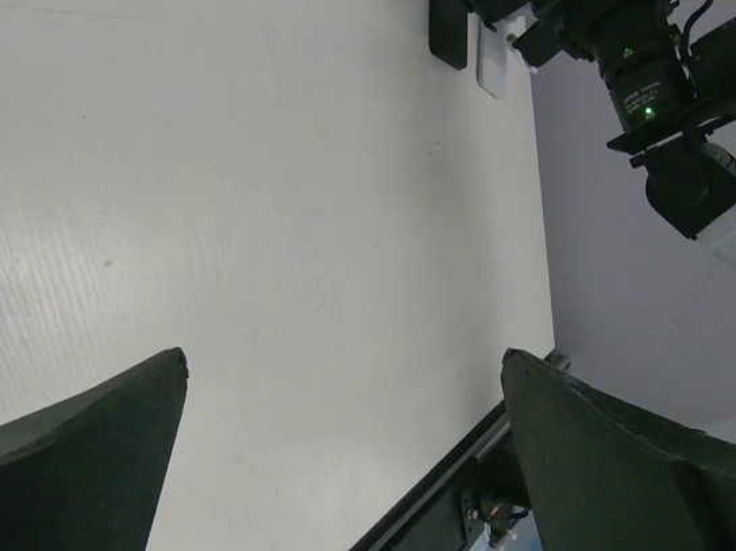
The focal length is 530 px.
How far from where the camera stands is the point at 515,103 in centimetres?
74.7

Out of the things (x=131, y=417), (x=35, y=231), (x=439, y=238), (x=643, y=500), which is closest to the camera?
(x=643, y=500)

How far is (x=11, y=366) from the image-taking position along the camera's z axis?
0.871 ft

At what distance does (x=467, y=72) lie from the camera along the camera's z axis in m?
0.64

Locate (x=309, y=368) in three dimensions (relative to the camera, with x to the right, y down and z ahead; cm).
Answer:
(-4.8, 7.6, 43.4)

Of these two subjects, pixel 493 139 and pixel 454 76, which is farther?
pixel 493 139

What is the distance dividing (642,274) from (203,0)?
2.368ft

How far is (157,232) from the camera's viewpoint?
0.33 metres

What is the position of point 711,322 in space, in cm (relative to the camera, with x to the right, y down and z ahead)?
(49.7, 6.8, 77.6)

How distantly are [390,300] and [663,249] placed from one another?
49.5cm

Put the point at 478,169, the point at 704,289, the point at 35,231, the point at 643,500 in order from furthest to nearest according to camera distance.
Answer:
the point at 704,289, the point at 478,169, the point at 35,231, the point at 643,500

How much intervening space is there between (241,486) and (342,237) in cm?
21.9

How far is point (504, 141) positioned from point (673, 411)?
19.98 inches

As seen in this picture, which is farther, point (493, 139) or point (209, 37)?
point (493, 139)

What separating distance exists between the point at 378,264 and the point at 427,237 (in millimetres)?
88

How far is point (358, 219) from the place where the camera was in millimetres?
484

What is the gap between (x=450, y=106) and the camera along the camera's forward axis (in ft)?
2.00

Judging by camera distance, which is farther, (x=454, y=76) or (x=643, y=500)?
(x=454, y=76)

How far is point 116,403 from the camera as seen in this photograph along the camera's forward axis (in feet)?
0.34

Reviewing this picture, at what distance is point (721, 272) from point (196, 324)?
73.2 cm

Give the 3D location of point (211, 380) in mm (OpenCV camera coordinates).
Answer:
(-109, 72, 360)

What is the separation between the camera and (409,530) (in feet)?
1.77

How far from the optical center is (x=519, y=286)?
2.485ft
